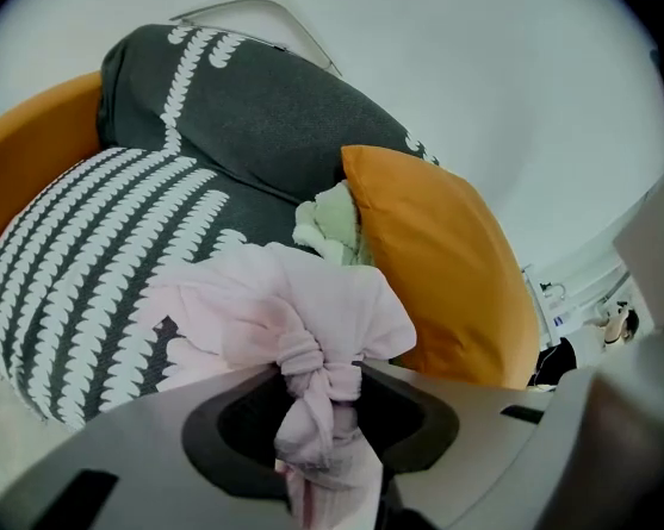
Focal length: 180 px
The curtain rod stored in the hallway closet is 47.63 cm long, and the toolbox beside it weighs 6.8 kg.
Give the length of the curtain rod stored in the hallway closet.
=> 47.63 cm
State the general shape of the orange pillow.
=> The orange pillow is roughly square with rounded, puffy sides.
Is the pale green cloth at (334, 222) nearer to the point the photo was taken from than the spot at (316, 401)? Reply YES or NO.
=> NO
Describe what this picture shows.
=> A gripper holds a bunched light pink cloth in front of a dark grey sofa with a white leaf-like pattern, where an orange pillow and a pale green cloth are resting.
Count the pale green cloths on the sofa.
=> There is one pale green cloth.
For the orange cushion at (433, 259) and the spot at (262, 324), which is farther from the camera?
=> Looking at the orange cushion at (433, 259) and the spot at (262, 324), the one further back is the orange cushion at (433, 259).
